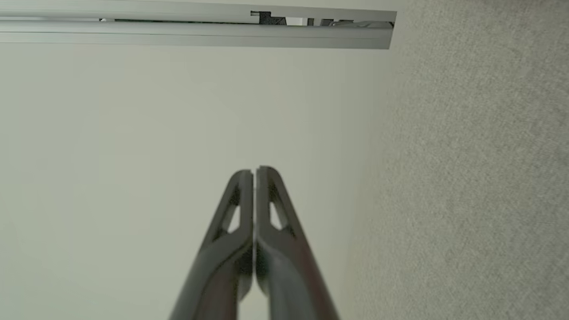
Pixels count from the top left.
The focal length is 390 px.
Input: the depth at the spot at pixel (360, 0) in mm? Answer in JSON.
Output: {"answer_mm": 665}
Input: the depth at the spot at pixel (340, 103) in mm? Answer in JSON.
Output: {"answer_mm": 742}
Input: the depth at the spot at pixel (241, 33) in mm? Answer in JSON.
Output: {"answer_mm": 676}
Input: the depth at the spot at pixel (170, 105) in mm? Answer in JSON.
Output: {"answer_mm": 717}
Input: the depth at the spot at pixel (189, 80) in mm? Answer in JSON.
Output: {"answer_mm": 704}
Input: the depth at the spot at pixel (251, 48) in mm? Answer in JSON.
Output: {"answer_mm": 692}
